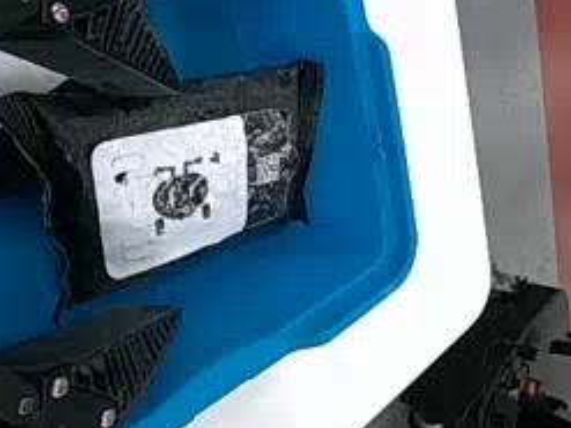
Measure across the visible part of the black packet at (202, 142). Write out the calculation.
True size: about 12.5 cm
Endpoints: (44, 199), (321, 100)
Size in the image = sqrt((321 - 44)^2 + (199 - 100)^2) = 294 px
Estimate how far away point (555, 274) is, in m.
2.331
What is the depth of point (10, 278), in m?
0.199
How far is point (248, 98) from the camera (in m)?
0.216
